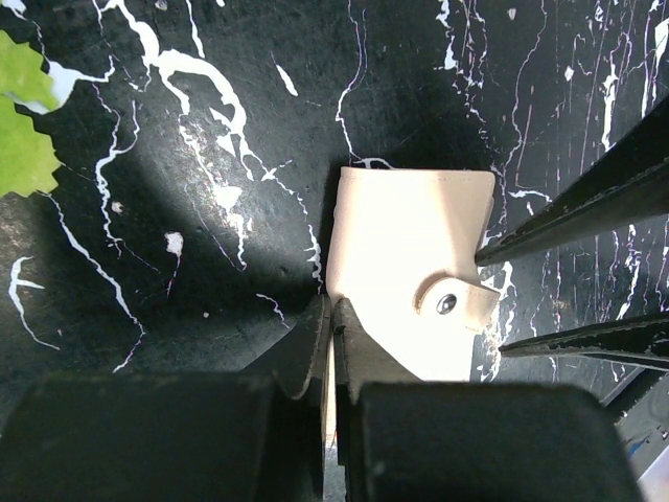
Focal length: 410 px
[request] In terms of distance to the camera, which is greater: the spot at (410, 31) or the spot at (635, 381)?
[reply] The spot at (635, 381) is farther.
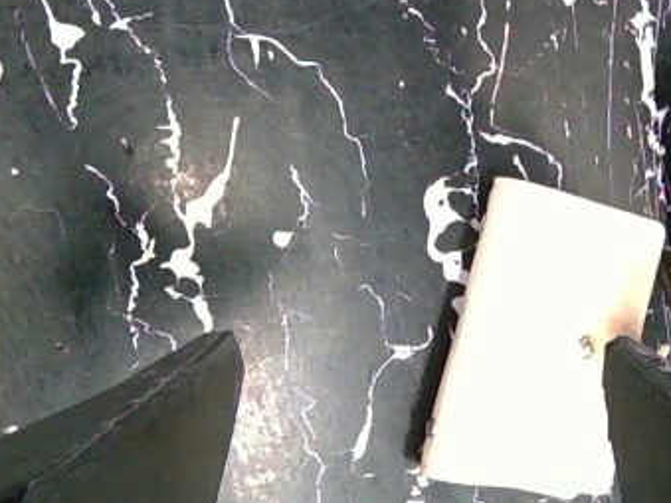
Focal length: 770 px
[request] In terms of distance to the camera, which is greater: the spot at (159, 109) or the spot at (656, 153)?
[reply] The spot at (656, 153) is farther.
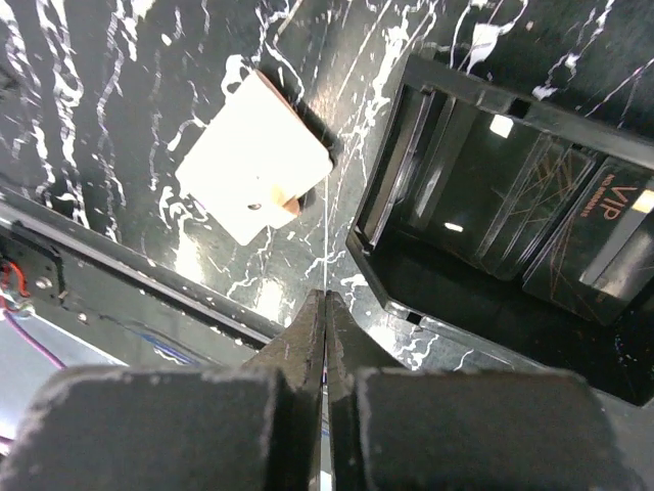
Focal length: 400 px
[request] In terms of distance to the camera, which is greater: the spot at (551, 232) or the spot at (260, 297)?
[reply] The spot at (260, 297) is farther.
